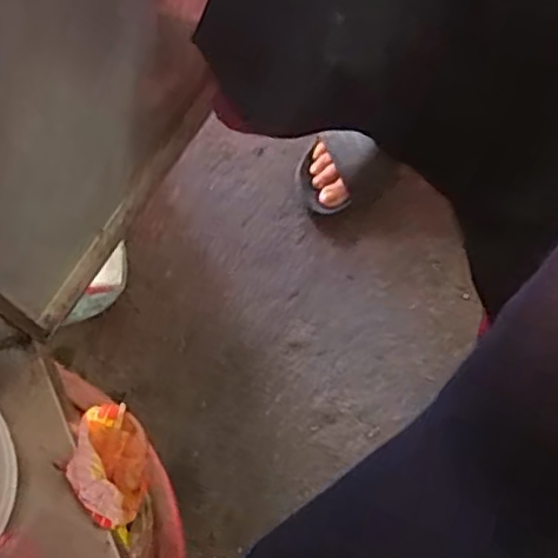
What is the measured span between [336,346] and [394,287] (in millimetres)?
99

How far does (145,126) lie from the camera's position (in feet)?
2.159

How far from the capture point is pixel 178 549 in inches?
26.70

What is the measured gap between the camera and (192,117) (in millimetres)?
719

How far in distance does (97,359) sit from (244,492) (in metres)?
0.228

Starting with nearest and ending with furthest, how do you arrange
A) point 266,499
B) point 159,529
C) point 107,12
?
point 107,12, point 159,529, point 266,499

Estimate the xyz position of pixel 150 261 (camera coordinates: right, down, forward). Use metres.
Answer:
(-0.153, -0.019, 0.846)

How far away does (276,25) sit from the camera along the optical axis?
0.524m

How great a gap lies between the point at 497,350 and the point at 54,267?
0.454 m

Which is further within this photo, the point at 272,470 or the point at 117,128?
the point at 272,470

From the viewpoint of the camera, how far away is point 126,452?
654mm

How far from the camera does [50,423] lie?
24.98 inches

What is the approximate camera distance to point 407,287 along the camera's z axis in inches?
32.66

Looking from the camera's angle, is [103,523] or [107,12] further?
[103,523]

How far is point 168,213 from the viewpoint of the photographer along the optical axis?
86.4 centimetres

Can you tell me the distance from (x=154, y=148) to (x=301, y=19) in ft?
0.767

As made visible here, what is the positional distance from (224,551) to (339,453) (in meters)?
0.165

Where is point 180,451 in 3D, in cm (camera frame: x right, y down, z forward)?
(-10.8, 19.0, 76.8)

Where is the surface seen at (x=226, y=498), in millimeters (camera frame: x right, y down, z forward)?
(-58, 241, 763)

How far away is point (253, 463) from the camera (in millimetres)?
775

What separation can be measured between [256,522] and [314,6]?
0.522m

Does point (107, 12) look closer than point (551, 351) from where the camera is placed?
No

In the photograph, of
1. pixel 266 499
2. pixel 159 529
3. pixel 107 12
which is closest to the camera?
pixel 107 12
